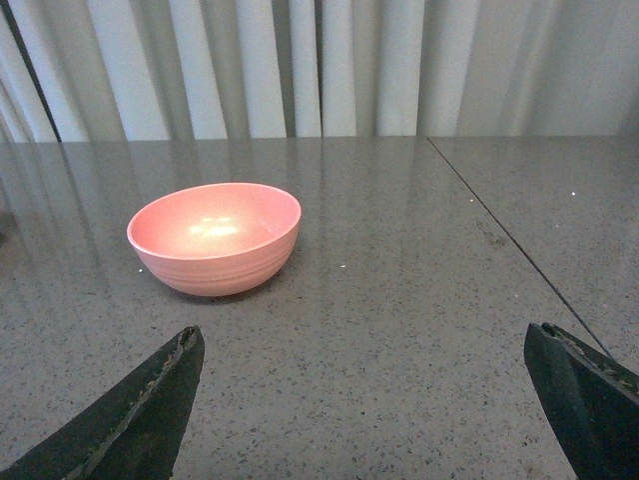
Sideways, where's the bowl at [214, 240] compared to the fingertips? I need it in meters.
0.108 to the left
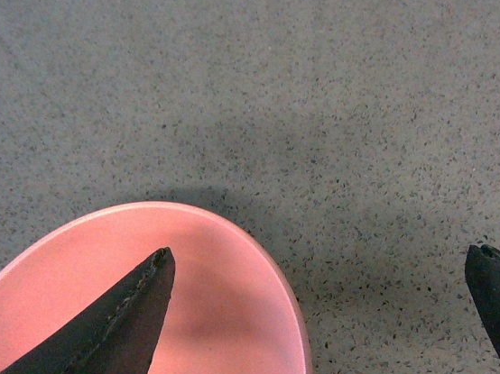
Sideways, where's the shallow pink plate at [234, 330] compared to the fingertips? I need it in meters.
0.030 to the left
